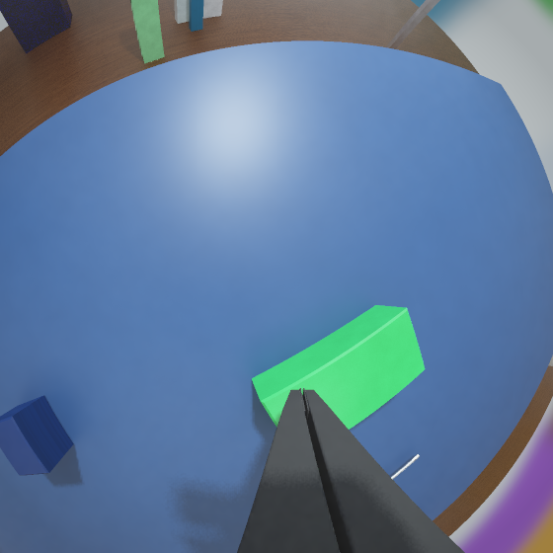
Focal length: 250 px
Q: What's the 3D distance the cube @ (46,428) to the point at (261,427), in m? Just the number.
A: 0.173
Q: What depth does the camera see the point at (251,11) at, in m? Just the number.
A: 1.143
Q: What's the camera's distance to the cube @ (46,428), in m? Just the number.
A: 0.104
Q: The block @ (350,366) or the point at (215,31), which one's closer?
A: block @ (350,366)
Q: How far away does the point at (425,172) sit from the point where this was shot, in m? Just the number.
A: 0.211
